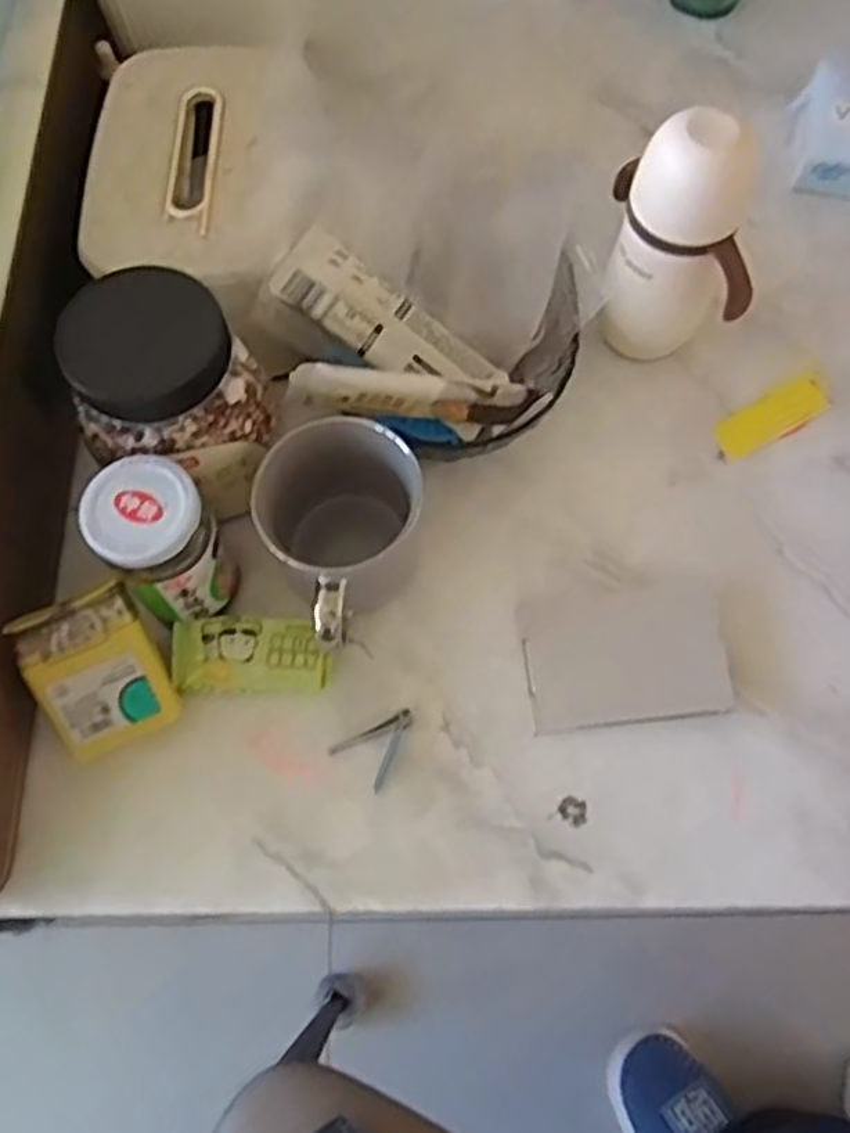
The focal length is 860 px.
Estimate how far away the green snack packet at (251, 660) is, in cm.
51.3
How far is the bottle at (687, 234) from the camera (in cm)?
53.1
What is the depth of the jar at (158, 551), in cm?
48.7
